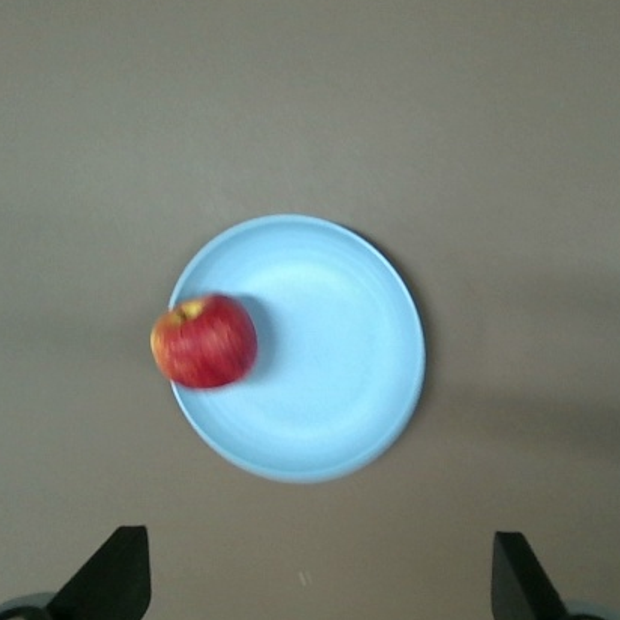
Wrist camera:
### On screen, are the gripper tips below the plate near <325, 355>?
yes

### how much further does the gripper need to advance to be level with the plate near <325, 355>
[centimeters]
29.3 centimeters

